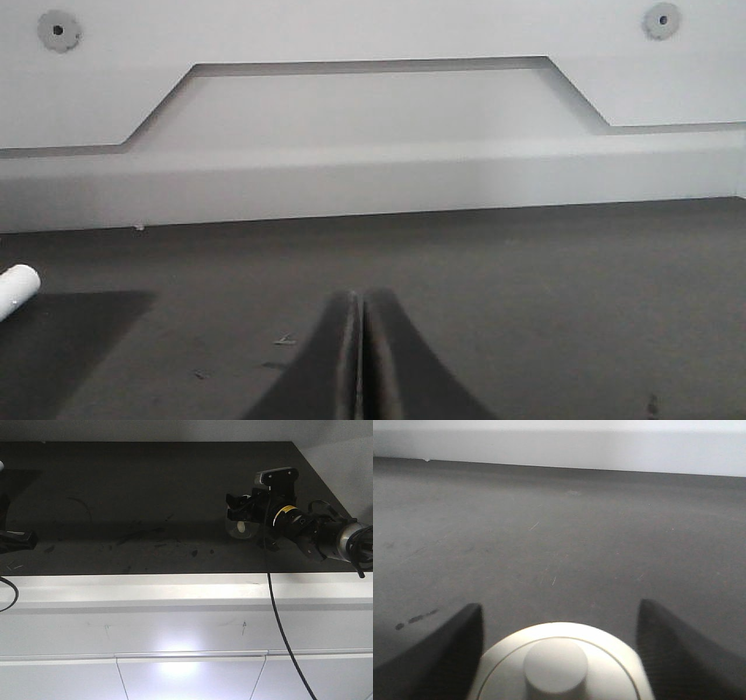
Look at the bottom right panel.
point 646,610 camera distance (cm) = 11.4
measured distance point 423,610 to the glassware located at 556,666 (cm) = 22.1
camera range to the glassware located at 556,666 (cm) = 9.5
depth difference (point 523,476 farther than point 514,554) (cm) = 28.6
farther from viewpoint point 423,610 vs point 456,434 = point 456,434
